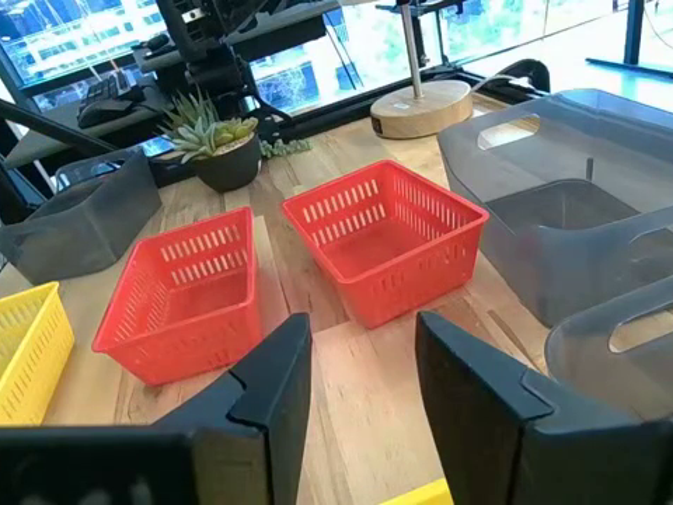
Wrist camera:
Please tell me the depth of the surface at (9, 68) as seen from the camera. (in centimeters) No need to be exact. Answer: 310 cm
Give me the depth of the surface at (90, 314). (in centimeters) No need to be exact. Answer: 44 cm
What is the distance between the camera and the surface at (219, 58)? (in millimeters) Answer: 628 mm
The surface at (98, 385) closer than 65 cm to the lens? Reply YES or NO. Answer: YES
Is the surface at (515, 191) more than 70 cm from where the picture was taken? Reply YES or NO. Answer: NO
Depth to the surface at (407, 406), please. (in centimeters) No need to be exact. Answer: 27 cm
